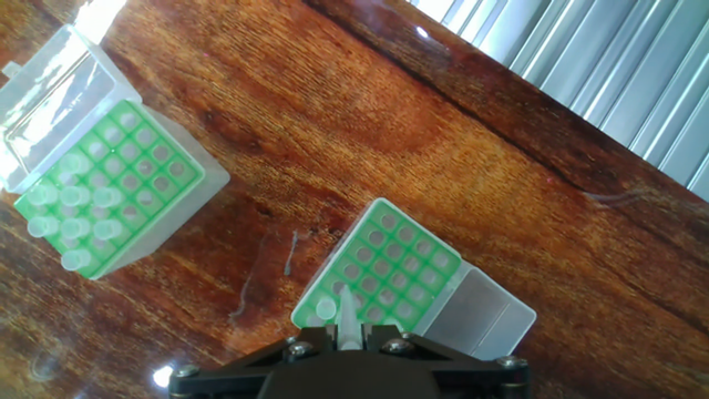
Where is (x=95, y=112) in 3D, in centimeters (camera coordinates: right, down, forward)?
(-20.8, -6.5, 39.9)

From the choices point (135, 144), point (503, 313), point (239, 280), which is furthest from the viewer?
point (239, 280)

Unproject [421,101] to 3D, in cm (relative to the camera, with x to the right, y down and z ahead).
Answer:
(6.8, -10.0, 53.5)

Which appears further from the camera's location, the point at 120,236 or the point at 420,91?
the point at 420,91

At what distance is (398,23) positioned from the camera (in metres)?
0.534

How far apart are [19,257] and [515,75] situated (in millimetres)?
557

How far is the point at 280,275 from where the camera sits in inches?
20.96

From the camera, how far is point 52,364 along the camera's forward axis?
0.524 m

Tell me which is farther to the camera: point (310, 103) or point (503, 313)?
point (310, 103)

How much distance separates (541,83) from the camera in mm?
544

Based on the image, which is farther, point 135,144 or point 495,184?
point 495,184

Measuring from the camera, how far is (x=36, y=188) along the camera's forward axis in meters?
0.385

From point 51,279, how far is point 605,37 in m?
0.644

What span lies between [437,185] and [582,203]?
0.159m

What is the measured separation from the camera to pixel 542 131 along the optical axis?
54.2 cm

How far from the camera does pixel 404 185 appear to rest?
53.6 centimetres

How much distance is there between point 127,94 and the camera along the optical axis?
16.17 inches

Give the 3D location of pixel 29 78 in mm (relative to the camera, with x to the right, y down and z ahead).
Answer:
(-287, -102, 438)

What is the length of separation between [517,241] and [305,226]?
0.230m

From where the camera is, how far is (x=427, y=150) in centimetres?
53.6

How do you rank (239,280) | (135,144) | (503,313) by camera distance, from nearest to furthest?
(135,144) < (503,313) < (239,280)

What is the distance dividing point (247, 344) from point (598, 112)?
1.486ft
